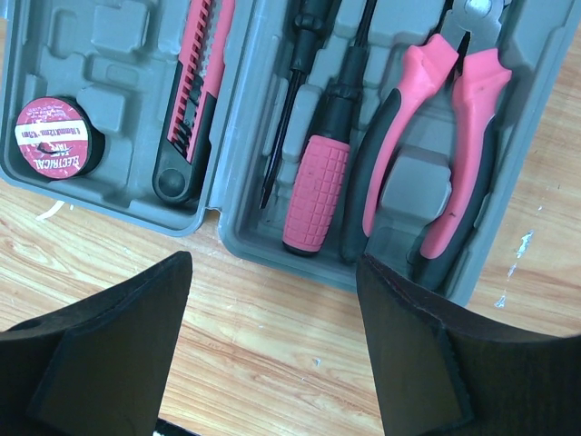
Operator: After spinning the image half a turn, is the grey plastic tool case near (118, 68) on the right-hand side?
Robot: Yes.
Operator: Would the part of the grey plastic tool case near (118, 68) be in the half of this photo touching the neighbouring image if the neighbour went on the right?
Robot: No.
